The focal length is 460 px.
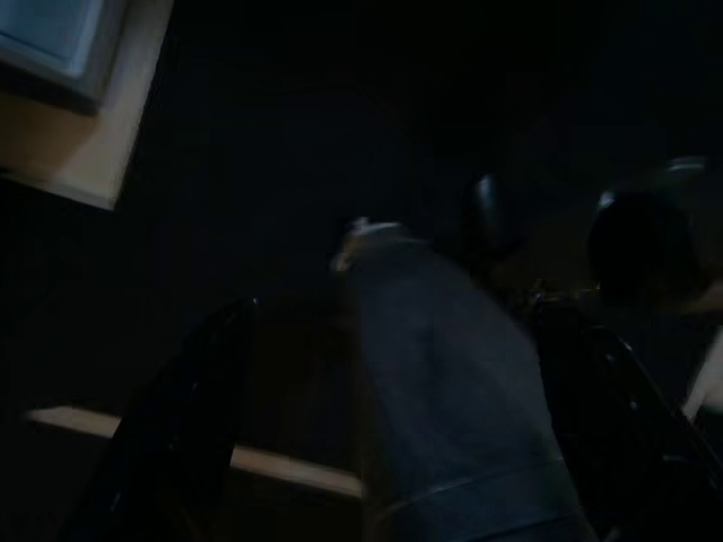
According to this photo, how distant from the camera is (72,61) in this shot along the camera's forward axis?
1.507ft

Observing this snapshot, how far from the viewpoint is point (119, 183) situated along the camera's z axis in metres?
0.56

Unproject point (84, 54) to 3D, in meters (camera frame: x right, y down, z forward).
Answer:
(-0.293, -0.222, 0.471)

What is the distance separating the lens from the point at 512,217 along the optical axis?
24.02 inches

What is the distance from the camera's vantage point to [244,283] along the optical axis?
59.6cm

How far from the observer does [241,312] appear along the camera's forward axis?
9.9 cm

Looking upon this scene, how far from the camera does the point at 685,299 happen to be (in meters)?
0.25

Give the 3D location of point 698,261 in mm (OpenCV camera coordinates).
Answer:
(174, -3, 237)

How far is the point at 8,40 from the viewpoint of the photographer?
0.39 metres

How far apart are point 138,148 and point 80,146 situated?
6.4cm

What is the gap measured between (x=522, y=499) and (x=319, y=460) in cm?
58.4

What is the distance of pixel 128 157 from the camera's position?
55.3 cm

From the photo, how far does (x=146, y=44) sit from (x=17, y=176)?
21.8cm

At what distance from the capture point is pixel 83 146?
540 millimetres

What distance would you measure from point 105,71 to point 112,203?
0.15 metres

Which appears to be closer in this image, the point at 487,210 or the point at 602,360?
the point at 602,360

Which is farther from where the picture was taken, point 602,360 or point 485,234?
point 485,234

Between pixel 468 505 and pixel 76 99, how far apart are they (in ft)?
1.93

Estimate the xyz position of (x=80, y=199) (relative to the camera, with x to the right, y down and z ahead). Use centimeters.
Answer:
(-34.7, -8.4, 55.2)

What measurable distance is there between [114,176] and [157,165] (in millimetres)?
53
